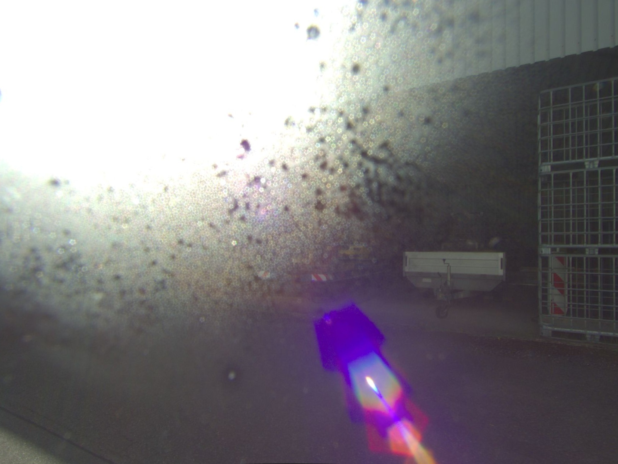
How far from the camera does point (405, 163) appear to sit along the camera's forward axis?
646 inches

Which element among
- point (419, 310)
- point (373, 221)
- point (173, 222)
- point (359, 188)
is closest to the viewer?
point (419, 310)

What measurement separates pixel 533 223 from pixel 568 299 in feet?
43.4

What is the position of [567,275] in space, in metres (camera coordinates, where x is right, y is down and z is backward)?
(4.26, 0.70, -6.48)

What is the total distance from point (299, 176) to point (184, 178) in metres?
6.55

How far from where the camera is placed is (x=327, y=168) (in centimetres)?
1763

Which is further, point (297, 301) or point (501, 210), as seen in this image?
point (501, 210)

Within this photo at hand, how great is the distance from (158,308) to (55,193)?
23.8m

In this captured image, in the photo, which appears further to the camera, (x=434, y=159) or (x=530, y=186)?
(x=530, y=186)

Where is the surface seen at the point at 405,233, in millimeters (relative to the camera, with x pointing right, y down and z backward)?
(4155, 59, -16644)

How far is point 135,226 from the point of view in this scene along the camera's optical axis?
21.4 m

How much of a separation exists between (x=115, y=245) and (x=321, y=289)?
12.0 metres

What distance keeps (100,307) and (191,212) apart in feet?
69.6

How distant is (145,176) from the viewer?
2066cm

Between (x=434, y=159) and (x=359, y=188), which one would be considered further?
(x=359, y=188)

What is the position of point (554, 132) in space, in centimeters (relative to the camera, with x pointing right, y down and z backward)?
(348, -136, -563)

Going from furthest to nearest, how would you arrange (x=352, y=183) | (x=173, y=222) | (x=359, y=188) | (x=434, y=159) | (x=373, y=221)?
(x=173, y=222) → (x=359, y=188) → (x=352, y=183) → (x=373, y=221) → (x=434, y=159)

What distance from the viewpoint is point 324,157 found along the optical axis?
16.2 meters

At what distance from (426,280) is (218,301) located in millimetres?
4654

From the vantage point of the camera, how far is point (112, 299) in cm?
935

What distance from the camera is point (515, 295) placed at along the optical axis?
405 inches

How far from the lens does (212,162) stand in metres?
17.5

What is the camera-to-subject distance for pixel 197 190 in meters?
23.6
